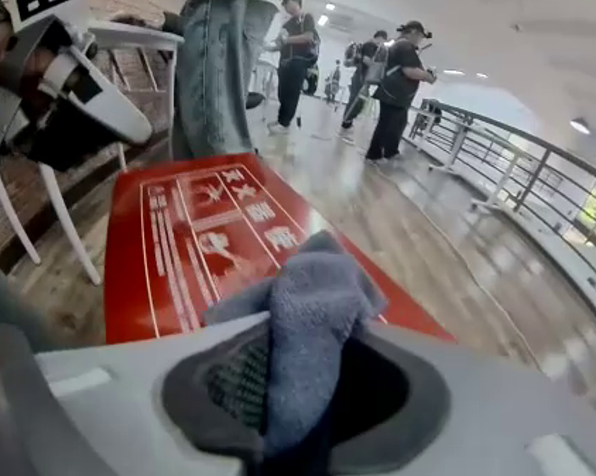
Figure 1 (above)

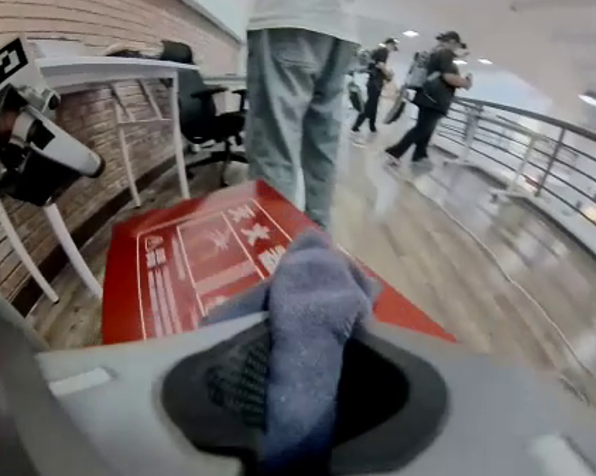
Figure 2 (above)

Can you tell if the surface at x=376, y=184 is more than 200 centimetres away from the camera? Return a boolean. False
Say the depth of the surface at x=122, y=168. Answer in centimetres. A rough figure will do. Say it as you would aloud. One hundred eleven centimetres.
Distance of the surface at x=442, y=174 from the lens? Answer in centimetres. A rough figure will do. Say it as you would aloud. Two hundred seven centimetres.
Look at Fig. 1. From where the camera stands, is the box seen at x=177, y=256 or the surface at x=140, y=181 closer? The box seen at x=177, y=256.
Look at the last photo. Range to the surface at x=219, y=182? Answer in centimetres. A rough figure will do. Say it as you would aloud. One hundred forty-eight centimetres.
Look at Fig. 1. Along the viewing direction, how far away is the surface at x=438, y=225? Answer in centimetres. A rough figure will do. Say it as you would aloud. One hundred forty centimetres.
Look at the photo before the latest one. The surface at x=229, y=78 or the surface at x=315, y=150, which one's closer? The surface at x=229, y=78.
